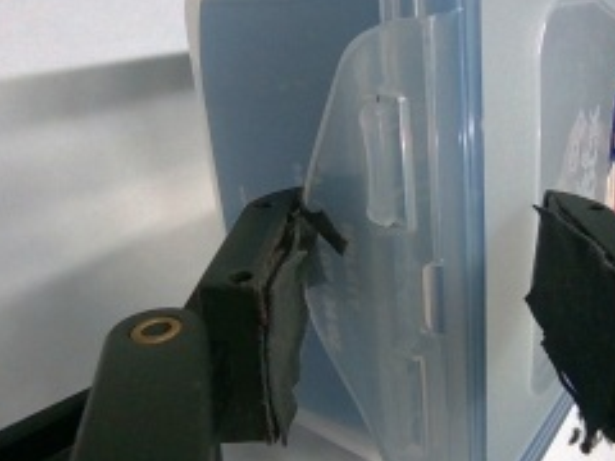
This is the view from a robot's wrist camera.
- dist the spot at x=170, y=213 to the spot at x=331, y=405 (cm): 7.1
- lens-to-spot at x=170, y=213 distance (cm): 16.5
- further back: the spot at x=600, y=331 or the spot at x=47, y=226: spot at x=47, y=226
